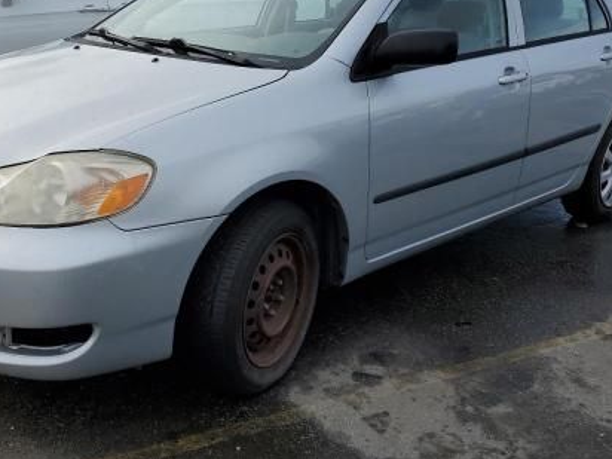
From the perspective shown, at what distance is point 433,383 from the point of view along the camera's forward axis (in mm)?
2999

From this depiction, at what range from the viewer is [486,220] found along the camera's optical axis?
3832 mm

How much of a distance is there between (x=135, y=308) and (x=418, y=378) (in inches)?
48.5

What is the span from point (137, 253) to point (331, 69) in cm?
109

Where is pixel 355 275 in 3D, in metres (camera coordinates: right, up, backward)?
(0.20, -0.18, -3.14)

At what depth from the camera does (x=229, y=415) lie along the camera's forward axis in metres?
2.72

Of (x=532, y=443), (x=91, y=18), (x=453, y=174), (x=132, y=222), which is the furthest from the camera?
(x=91, y=18)

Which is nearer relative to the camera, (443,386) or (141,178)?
(141,178)

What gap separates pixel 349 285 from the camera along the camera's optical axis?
3.86m

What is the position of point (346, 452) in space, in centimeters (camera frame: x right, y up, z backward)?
(13, -71, -255)

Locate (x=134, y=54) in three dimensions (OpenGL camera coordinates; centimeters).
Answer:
(-71, 72, -312)

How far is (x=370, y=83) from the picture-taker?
2.97 m

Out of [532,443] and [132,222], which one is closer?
[132,222]

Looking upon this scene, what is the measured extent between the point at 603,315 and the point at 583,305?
126 millimetres

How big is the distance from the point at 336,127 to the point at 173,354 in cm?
99

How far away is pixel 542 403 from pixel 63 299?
1.78 metres

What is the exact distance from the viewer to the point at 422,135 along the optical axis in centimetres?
317

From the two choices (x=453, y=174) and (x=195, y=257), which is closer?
(x=195, y=257)

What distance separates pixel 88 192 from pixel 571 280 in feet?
9.09

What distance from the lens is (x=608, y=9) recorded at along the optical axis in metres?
4.57

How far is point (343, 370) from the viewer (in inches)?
121

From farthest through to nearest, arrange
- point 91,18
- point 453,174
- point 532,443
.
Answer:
point 91,18 → point 453,174 → point 532,443

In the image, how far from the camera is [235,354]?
259 cm
